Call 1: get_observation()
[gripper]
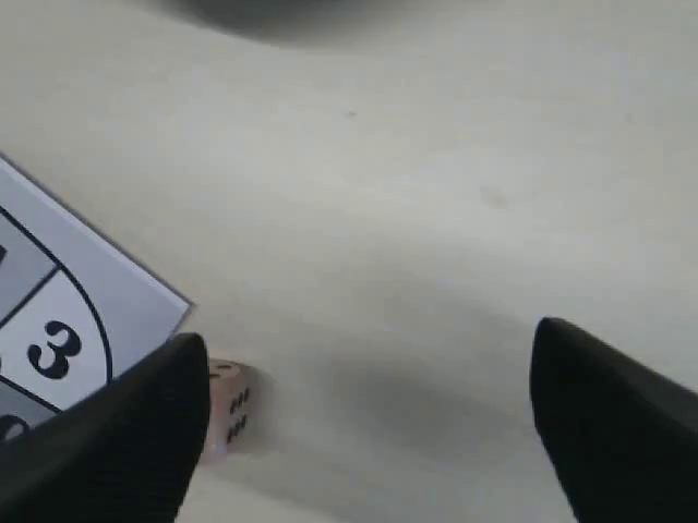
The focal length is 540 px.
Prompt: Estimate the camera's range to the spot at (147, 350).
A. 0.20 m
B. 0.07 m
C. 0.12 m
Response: A

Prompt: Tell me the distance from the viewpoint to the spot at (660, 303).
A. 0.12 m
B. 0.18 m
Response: B

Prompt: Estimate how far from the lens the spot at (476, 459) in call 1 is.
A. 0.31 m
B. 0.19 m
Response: B

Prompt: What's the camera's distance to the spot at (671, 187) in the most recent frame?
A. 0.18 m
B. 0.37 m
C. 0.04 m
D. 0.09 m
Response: A

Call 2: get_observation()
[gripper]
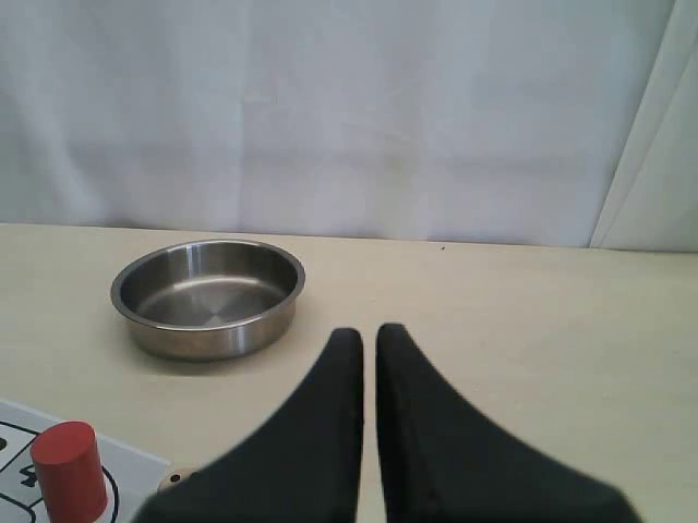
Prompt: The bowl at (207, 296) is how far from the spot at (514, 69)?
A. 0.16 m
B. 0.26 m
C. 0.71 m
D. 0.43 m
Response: D

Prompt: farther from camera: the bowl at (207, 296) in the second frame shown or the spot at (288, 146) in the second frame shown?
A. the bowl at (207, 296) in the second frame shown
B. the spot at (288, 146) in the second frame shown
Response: B

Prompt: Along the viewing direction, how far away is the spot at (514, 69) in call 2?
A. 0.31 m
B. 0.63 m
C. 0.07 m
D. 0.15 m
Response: B

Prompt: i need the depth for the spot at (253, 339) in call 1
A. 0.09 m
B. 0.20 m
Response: B

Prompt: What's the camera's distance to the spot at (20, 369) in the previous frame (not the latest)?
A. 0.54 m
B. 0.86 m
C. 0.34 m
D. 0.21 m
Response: D

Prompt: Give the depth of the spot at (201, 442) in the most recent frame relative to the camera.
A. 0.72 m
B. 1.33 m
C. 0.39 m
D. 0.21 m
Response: C

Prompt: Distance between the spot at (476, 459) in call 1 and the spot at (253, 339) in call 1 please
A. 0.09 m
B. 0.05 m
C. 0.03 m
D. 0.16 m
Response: A

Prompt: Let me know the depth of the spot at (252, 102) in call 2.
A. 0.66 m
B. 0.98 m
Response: A

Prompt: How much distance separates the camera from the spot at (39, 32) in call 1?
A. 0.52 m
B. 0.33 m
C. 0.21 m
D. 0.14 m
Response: C

